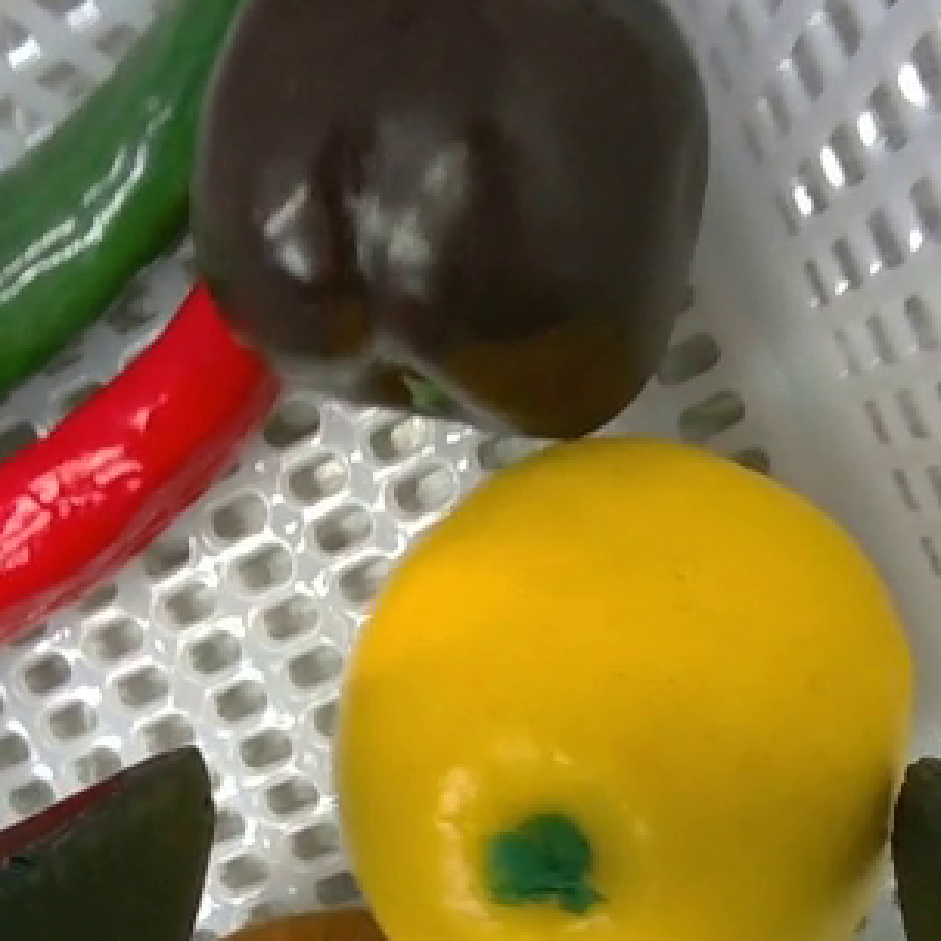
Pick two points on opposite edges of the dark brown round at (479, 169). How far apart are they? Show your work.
True span ≈ 6.0 cm
Endpoints: (199, 113), (699, 213)
Span in the image = √((699 − 199)² + (213 − 113)²) = 510 px
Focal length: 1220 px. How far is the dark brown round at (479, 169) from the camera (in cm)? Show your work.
Distance from the camera = focal length × true span ÷ span in the image = 1220 × 6.0 ÷ 510 = 14.4 cm
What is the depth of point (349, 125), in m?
0.134
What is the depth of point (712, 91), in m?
0.171
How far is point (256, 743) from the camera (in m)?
0.216
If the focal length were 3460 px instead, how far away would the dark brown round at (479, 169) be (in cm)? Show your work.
Distance from the camera = focal length × true span ÷ span in the image = 3460 × 6.0 ÷ 510 = 40.7 cm
